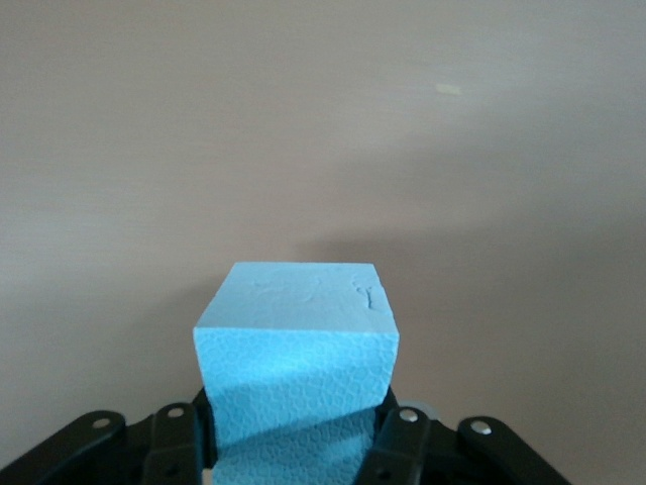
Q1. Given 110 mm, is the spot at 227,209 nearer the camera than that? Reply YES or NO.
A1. NO.

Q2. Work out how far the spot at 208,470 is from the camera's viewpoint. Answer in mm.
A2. 126 mm.

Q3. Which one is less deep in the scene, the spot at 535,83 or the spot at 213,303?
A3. The spot at 213,303.

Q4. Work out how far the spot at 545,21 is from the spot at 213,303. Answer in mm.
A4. 255 mm.

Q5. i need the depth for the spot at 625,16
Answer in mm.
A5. 241 mm.

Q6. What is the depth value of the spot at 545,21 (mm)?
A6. 236 mm.

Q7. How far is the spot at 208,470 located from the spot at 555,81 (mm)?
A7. 276 mm.

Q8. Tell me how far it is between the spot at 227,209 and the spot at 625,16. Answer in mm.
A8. 271 mm.

